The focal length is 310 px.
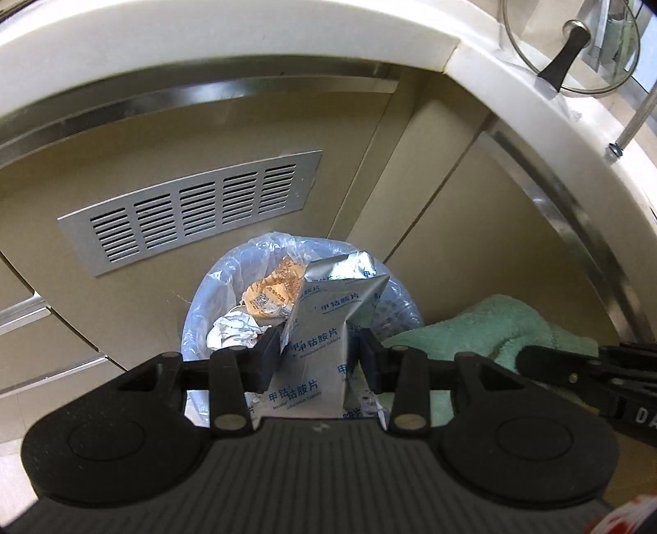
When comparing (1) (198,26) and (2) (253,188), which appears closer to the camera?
(1) (198,26)

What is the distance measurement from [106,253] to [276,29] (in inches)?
8.44

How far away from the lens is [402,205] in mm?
348

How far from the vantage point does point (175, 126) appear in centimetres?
16.7

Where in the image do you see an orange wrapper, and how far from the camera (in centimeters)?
[272, 294], 29.5 centimeters

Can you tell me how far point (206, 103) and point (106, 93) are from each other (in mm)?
66

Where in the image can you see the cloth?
(485, 324)

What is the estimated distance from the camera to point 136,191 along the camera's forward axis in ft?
0.621

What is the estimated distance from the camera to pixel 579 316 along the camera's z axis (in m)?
0.190

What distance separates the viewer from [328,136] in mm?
255

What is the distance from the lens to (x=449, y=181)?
0.280 metres

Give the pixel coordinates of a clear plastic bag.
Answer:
(197, 311)

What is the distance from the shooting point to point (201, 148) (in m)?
0.195

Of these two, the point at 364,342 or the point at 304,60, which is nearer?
the point at 364,342

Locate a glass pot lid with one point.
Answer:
(575, 44)

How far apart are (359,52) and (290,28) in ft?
0.178

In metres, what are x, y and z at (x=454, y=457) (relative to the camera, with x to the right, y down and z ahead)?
(0.026, 0.038, 0.047)

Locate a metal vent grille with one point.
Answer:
(192, 214)

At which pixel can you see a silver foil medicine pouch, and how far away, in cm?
(324, 328), 14.2 cm

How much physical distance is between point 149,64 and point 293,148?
15.0 cm

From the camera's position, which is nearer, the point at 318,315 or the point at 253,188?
the point at 318,315

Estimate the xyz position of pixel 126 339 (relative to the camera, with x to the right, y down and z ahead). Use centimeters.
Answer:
(-25.5, 10.3, 33.6)

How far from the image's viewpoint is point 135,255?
0.239 metres
